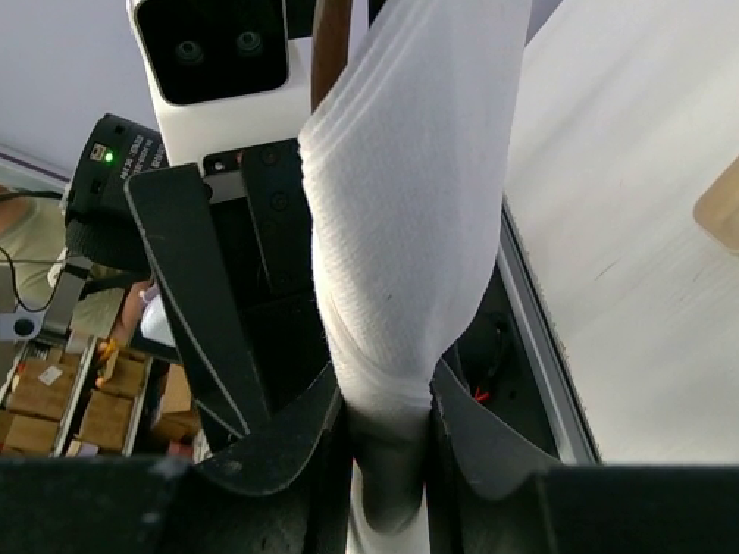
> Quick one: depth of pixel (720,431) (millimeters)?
Maybe 273 mm.
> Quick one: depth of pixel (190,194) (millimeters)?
Maybe 174 mm.
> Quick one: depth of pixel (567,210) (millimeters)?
Maybe 431 mm.
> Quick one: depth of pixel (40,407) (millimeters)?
Maybe 3225 mm.
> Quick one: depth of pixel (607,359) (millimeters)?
Maybe 351 mm.
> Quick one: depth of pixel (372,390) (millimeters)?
Maybe 108 mm.
